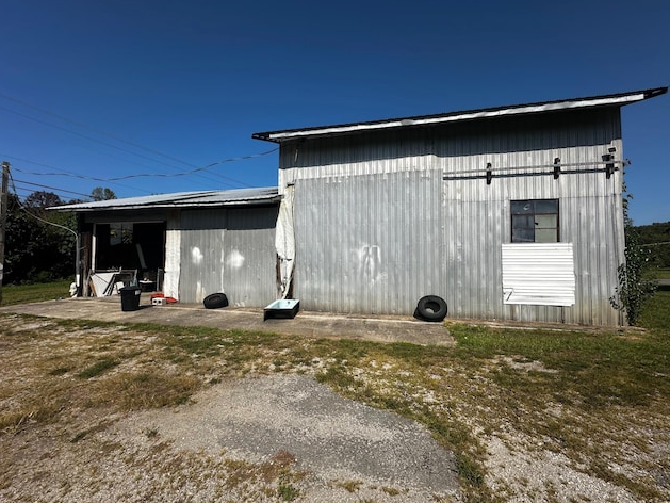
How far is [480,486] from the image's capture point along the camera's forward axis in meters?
2.27

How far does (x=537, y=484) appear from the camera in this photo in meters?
2.29

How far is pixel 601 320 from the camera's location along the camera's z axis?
24.5 ft

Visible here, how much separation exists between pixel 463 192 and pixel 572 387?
571 cm

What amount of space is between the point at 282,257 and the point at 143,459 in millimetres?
7355

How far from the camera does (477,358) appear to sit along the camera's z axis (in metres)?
5.11

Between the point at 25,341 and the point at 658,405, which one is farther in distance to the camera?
the point at 25,341

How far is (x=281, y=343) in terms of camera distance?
6.06m

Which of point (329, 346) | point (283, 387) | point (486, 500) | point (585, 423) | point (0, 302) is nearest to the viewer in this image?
point (486, 500)

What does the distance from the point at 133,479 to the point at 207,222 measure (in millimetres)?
9481

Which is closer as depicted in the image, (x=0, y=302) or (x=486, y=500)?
(x=486, y=500)

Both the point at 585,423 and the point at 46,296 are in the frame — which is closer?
the point at 585,423

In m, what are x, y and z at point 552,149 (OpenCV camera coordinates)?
(5.88, -2.75, 7.82)

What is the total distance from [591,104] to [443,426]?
28.3 ft

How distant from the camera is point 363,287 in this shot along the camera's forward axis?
356 inches

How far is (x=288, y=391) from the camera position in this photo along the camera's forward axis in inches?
155

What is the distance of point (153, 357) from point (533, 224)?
9.49 meters

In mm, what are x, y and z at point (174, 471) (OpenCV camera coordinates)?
(-1347, 1844, 2447)

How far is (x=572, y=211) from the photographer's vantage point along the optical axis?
7.67 m

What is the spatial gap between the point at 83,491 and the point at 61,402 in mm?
2030

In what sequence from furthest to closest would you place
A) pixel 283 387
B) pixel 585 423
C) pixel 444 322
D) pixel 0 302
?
pixel 0 302 → pixel 444 322 → pixel 283 387 → pixel 585 423

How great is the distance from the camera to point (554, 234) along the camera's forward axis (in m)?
7.84

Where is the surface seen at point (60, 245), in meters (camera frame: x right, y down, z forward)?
(-19.94, -0.41, 21.19)
